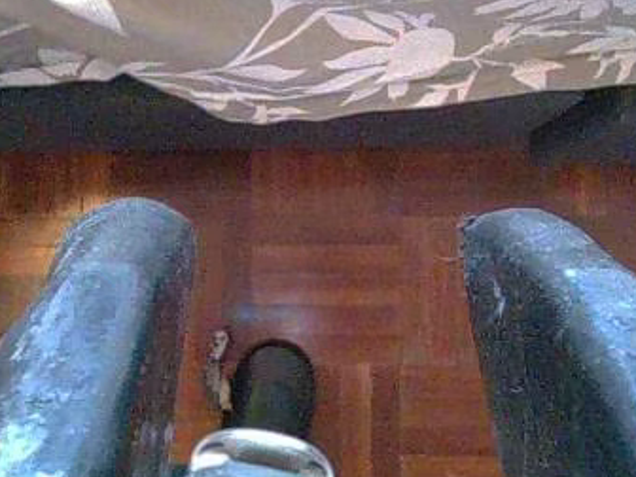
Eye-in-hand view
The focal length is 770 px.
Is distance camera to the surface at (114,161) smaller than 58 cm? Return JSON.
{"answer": false}

